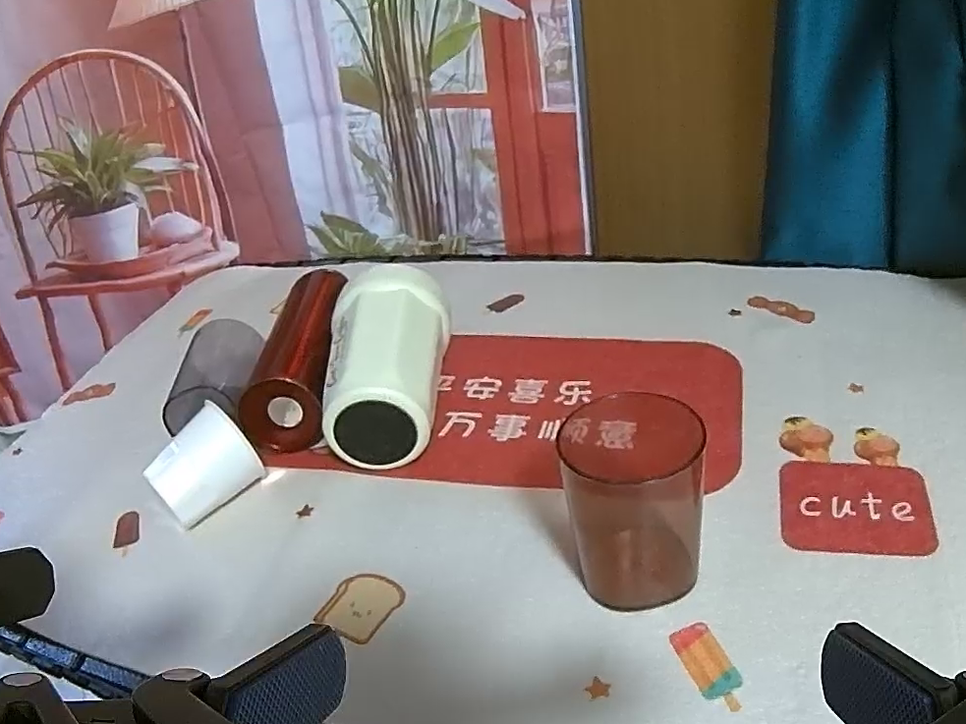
Which way must the camera pan, right or left, for the white paper cup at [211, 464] to leave the frame without ever passing the middle?
right
Would it be a mistake to describe the white paper cup as being to the left of the white tumbler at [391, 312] in this photo?
no
